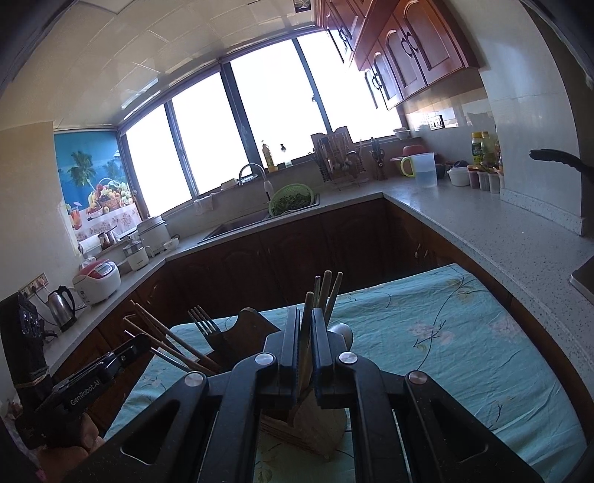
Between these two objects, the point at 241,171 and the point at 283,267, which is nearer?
the point at 283,267

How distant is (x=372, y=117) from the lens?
1.607 m

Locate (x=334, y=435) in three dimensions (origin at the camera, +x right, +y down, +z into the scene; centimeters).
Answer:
(3.6, 20.1, 19.3)

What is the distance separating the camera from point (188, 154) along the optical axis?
69.47 inches

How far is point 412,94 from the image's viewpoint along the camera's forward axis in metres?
0.847

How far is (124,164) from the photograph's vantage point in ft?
5.494

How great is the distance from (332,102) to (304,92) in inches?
9.77

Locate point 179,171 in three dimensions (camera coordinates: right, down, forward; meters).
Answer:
(-1.145, -0.771, 1.813)

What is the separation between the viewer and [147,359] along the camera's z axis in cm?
95.7

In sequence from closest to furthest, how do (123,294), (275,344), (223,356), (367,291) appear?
(275,344) < (223,356) < (367,291) < (123,294)

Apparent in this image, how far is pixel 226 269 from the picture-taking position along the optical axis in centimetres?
134.2

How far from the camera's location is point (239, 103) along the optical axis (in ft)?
5.197

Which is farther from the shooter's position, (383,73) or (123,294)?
(383,73)

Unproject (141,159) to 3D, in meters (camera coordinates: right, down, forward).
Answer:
(-1.622, -0.962, 1.738)

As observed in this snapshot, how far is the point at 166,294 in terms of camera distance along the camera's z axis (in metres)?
1.272

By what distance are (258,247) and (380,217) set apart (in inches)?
27.53

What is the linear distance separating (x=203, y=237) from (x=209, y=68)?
1.547 meters

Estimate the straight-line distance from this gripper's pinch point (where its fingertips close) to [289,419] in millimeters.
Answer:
93

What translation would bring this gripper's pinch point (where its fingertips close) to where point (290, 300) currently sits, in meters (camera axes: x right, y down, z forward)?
(-0.074, 0.253, 1.282)

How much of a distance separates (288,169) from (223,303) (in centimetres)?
106.3

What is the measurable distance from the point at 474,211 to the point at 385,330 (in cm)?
49.1

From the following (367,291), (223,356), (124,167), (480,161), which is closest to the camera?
(223,356)

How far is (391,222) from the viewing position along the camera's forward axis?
1.118 meters

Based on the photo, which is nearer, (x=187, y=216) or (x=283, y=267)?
(x=283, y=267)

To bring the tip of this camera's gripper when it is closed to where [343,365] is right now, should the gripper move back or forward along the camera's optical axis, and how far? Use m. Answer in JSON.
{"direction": "back", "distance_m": 0.059}

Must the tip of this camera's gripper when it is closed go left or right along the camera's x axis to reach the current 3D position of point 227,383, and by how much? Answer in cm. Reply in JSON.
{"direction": "left", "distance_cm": 2.4}

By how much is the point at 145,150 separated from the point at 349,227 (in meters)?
2.082
